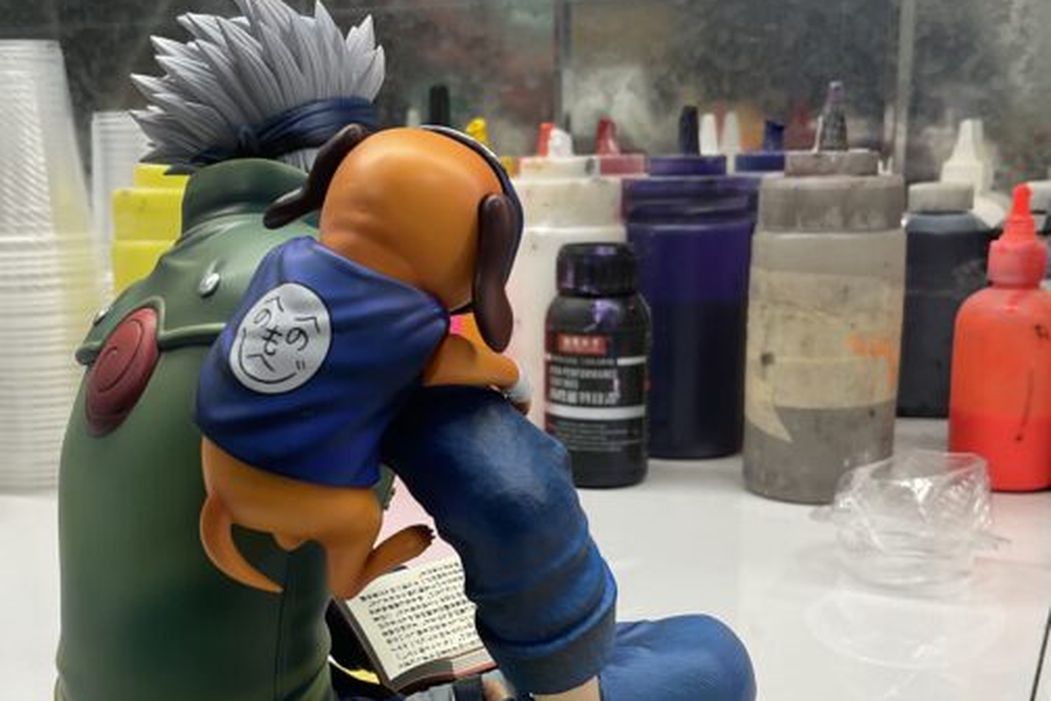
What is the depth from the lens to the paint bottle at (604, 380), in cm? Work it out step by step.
Edges: (599, 241), (593, 490)
Real size across the line of sight ~ 11.7 cm
Apparent size = sqrt((599 - 593)**2 + (490 - 241)**2) = 249 px
Focal length ~ 1400 px
Distance from the camera = focal length * real size / apparent size = 1400 * 11.7 / 249 = 65.8 cm
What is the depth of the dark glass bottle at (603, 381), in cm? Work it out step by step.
Edges: (597, 241), (597, 489)
Real size across the line of sight ~ 11.7 cm
Apparent size = 489 - 241 = 248 px
Distance from the camera = focal length * real size / apparent size = 1400 * 11.7 / 248 = 66.0 cm
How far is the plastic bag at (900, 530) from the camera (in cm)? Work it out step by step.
Edges: (827, 520), (993, 520)
Real size across the line of sight ~ 6.3 cm
Apparent size = 993 - 827 = 166 px
Distance from the camera = focal length * real size / apparent size = 1400 * 6.3 / 166 = 53.1 cm
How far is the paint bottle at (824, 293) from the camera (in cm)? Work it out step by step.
Edges: (834, 82), (809, 506)
Real size across the line of sight ~ 19.0 cm
Apparent size = sqrt((834 - 809)**2 + (506 - 82)**2) = 425 px
Distance from the camera = focal length * real size / apparent size = 1400 * 19.0 / 425 = 62.6 cm
